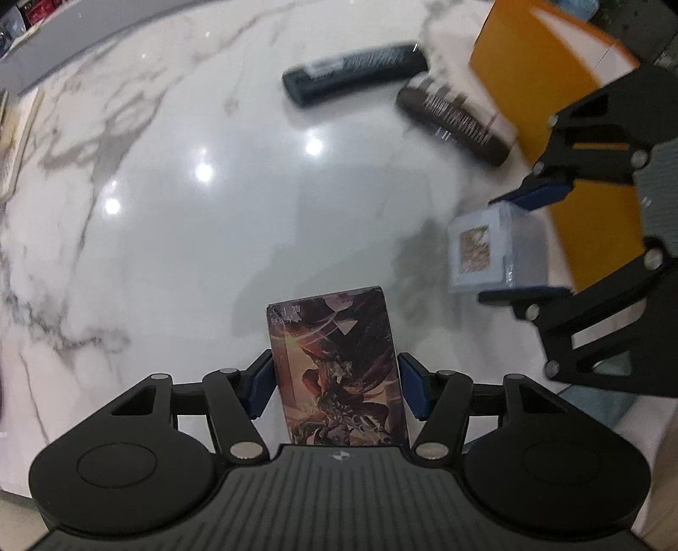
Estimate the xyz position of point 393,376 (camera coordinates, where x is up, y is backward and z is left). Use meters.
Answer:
(-0.043, -0.139, -0.024)

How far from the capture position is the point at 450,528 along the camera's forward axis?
3.7 cm

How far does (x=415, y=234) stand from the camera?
0.213 metres

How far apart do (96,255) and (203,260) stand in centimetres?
9.8

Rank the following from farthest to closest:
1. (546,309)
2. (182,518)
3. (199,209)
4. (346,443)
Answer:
(199,209) → (346,443) → (546,309) → (182,518)

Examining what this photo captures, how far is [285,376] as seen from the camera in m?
0.140

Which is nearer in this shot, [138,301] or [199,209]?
[138,301]

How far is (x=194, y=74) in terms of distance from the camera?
24.5 cm

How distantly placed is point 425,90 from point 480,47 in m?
0.115

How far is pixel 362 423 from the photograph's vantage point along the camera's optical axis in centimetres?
13.5

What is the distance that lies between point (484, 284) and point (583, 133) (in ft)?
0.316

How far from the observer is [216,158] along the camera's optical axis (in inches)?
8.60

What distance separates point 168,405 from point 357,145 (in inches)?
8.58

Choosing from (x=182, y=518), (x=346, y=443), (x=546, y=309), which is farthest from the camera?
(x=346, y=443)

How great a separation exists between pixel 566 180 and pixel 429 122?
0.465 ft

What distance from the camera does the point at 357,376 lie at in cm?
13.9

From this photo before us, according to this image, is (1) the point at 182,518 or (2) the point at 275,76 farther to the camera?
(2) the point at 275,76

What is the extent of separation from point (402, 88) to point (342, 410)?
0.249m

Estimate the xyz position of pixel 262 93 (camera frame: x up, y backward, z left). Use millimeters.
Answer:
(167, -240, 69)

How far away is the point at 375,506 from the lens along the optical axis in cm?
4.3

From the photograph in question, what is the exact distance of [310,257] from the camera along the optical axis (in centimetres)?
20.3

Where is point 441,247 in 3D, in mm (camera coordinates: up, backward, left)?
(24, -212, -70)

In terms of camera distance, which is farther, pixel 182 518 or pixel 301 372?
pixel 301 372
